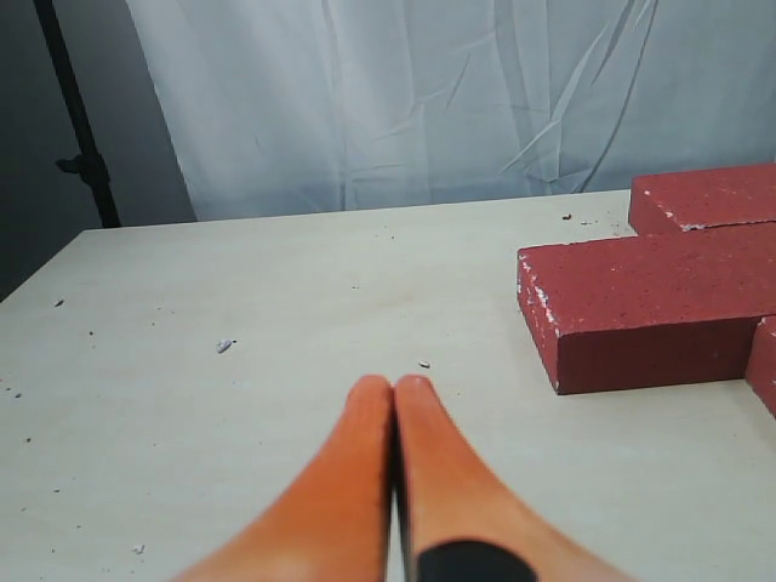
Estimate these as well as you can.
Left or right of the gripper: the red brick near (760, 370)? For the red brick near (760, 370), it's right.
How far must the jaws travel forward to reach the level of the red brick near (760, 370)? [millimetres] 225 millimetres in the pointing direction.
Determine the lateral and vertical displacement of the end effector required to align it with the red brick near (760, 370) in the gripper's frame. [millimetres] Move the gripper 230 millimetres to the right and 121 millimetres down.
